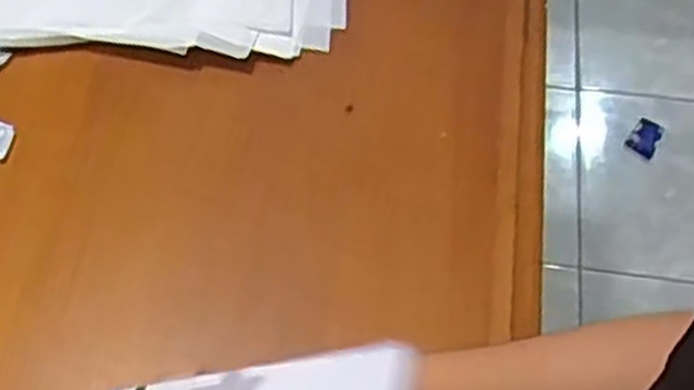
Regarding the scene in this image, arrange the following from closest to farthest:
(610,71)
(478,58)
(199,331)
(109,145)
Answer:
(199,331)
(109,145)
(478,58)
(610,71)

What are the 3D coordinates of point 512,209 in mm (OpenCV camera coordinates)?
(134, 12, 728)

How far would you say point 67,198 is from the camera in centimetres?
68.0

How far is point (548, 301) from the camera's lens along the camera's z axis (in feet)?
4.76

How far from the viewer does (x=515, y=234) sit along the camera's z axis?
713mm

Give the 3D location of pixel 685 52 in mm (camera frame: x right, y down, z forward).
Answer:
(611, -256, 1646)

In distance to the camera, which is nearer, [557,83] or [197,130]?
[197,130]

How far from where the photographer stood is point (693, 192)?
5.002ft

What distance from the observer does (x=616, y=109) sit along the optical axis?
1583mm

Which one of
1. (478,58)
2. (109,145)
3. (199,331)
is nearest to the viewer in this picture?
(199,331)

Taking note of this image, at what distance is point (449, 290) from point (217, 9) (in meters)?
0.30

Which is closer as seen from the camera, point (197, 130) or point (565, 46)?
point (197, 130)

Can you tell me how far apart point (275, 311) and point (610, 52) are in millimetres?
1236

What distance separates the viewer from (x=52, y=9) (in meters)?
0.77

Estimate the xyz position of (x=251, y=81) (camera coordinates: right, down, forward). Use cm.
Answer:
(-7.9, -9.4, 73.2)

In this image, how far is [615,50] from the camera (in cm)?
168.9

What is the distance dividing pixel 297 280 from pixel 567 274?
898mm

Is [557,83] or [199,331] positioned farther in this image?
[557,83]

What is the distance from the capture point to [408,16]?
804 mm

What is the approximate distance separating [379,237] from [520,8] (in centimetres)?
26.2

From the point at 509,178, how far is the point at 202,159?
9.90 inches

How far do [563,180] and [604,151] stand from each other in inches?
4.57

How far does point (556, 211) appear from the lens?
4.872 feet
